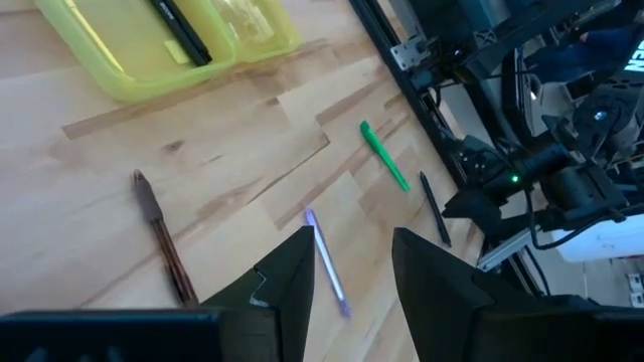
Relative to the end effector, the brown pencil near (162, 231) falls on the left.
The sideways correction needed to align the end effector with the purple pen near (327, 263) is 0.008 meters to the left.
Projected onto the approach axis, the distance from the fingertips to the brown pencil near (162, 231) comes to 0.140 meters.
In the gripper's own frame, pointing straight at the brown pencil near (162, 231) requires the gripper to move down.
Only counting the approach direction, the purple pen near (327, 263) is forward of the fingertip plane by 0.225 meters.
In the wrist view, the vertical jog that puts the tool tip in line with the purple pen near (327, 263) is 0.159 meters down.
